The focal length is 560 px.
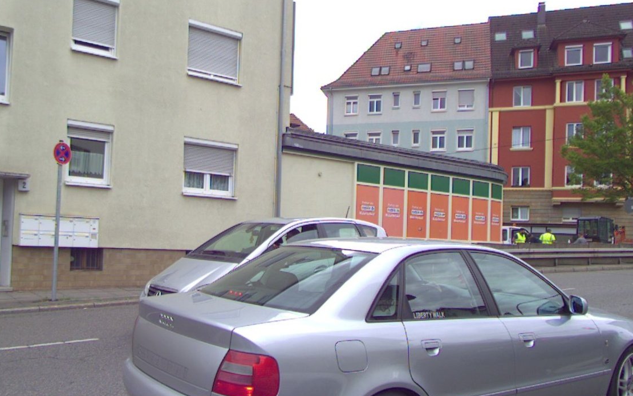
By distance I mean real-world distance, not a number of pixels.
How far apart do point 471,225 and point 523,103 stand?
107 feet

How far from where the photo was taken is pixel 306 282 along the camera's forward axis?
2955mm

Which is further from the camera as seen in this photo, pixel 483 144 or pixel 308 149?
pixel 483 144

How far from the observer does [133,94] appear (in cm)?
1293

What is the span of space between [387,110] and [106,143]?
42802 millimetres

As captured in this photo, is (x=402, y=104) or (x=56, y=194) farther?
(x=402, y=104)

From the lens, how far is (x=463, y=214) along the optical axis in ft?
70.1

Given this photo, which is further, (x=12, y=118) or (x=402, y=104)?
(x=402, y=104)

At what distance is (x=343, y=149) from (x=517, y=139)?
3766 cm

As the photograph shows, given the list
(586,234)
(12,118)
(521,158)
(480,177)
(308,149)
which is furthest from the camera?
(521,158)

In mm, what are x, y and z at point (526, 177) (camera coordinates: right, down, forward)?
(17336, -1613, 50714)

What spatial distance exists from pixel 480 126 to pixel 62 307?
46686 millimetres

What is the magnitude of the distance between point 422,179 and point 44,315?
46.4 feet

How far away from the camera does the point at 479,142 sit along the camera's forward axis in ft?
169

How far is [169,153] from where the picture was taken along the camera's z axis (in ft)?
44.5

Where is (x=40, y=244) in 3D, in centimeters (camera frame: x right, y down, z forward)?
(-596, 96, 1143)

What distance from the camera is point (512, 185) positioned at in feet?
166

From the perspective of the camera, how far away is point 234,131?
1488 centimetres

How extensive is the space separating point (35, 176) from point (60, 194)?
0.66 meters

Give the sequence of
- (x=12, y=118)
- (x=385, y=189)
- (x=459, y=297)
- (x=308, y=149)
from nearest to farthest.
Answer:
(x=459, y=297), (x=12, y=118), (x=308, y=149), (x=385, y=189)

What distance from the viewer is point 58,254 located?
11.7 meters

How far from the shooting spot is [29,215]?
1116 centimetres

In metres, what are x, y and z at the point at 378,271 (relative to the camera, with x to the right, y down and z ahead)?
(0.53, 0.61, 4.97)
